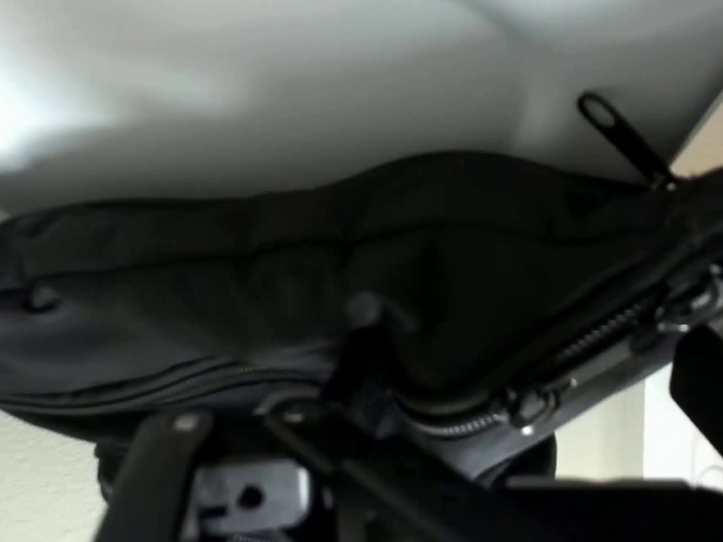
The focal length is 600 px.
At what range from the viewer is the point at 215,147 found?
17.1cm

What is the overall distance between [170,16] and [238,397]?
10.2 centimetres

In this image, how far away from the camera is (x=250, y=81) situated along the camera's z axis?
14.5 centimetres

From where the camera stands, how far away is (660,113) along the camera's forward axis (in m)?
0.126

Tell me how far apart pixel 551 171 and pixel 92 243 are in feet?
0.416

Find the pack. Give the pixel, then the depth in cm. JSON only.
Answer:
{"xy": [455, 277], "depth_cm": 14.4}

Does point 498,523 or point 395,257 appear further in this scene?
point 395,257

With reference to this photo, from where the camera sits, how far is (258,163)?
17.2 cm

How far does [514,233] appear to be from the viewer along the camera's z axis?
0.465 ft

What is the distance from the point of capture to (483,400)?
0.137m

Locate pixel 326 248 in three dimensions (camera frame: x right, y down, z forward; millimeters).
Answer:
(-9, -6, 158)

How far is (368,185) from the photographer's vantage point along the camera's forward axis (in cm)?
16.1

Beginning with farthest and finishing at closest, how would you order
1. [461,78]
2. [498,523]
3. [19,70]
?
[19,70] → [461,78] → [498,523]

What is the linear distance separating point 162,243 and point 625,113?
4.84 inches

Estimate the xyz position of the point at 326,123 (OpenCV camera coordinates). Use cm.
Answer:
(-0.9, -3.6, 15.1)

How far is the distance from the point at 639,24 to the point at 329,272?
89 mm

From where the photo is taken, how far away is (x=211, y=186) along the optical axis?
188 mm
